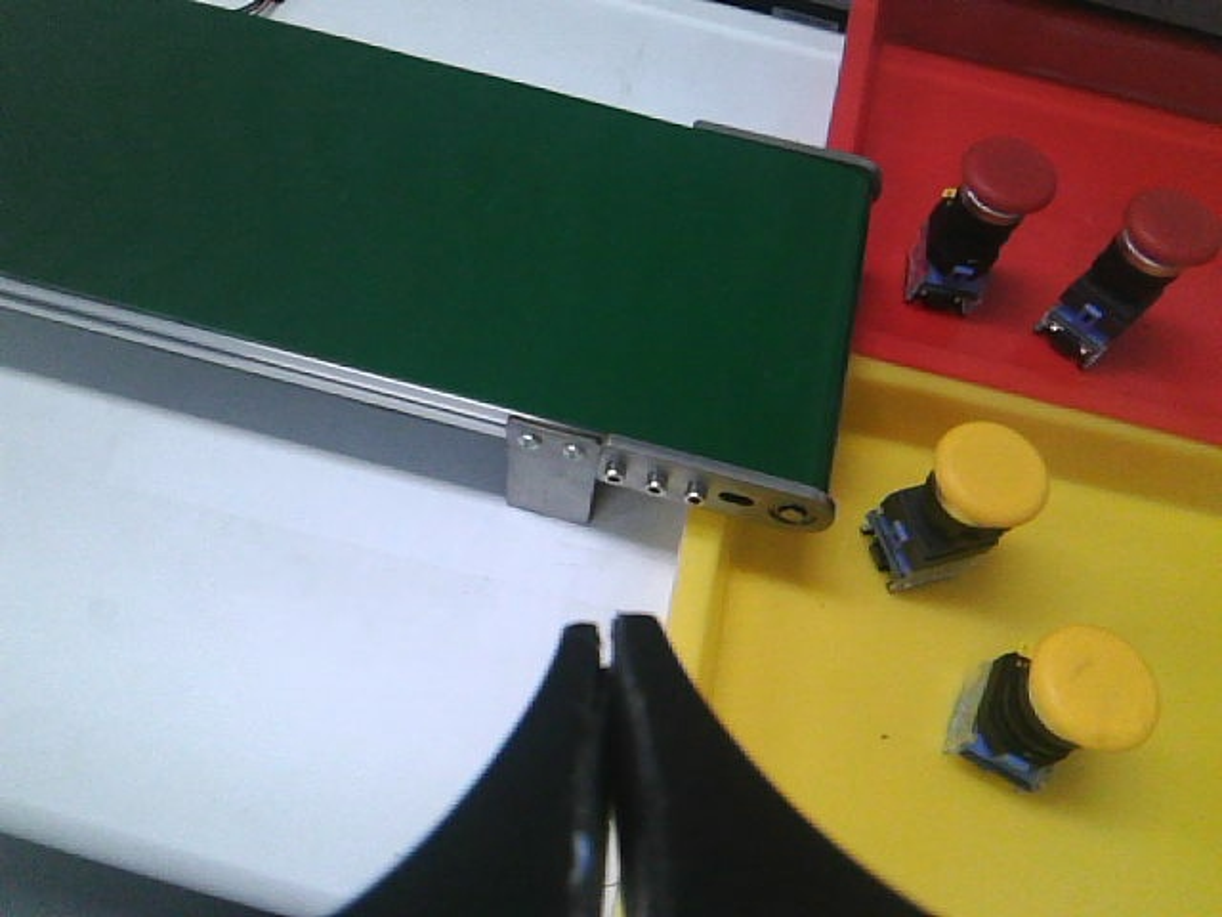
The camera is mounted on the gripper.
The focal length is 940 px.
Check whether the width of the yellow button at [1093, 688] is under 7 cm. yes
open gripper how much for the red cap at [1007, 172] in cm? approximately 3.7 cm
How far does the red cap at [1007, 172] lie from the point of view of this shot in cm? approximately 37.1 cm
